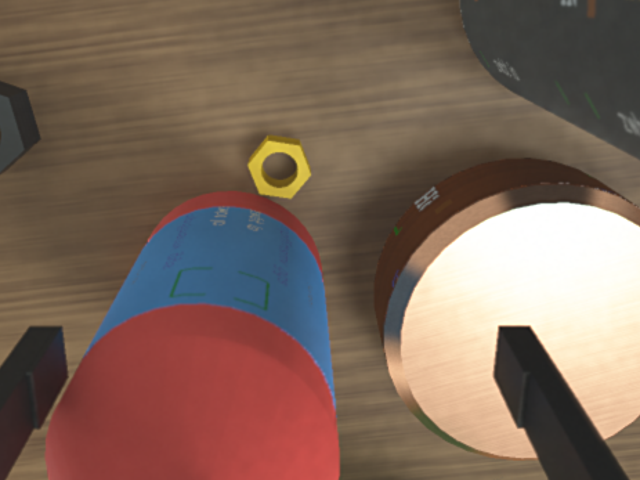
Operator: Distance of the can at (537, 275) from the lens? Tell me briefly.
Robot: Maybe 183 mm.
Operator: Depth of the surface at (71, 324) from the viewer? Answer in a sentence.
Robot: The surface at (71, 324) sits about 223 mm away.
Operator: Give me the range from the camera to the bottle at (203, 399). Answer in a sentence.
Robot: The bottle at (203, 399) sits about 119 mm away.
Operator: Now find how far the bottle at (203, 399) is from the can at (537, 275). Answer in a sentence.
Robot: I'd say 101 mm.
